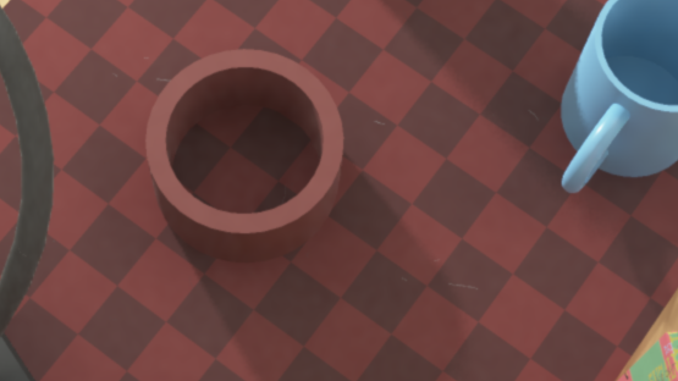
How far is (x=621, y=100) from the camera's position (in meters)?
0.702

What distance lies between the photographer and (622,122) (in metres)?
0.704

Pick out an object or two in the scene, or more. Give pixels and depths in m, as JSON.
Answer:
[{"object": "mug", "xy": [657, 64], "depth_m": 0.792}]

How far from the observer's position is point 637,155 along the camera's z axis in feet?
2.450

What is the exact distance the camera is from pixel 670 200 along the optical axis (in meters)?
0.771

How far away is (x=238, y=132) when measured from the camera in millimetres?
774

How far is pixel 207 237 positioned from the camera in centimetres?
72.3

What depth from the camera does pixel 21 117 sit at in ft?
1.887
